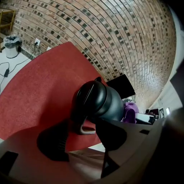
How far away from the viewer does the spot at pixel [45, 127] sit?
0.080m
Farther one, the spot at pixel [131, 73] or the spot at pixel [59, 111]?
the spot at pixel [131, 73]
Would the spot at pixel [91, 53] be farther from the viewpoint than the spot at pixel [66, 98]? (yes/no)
yes
Range to the spot at pixel [40, 113]?
0.081m
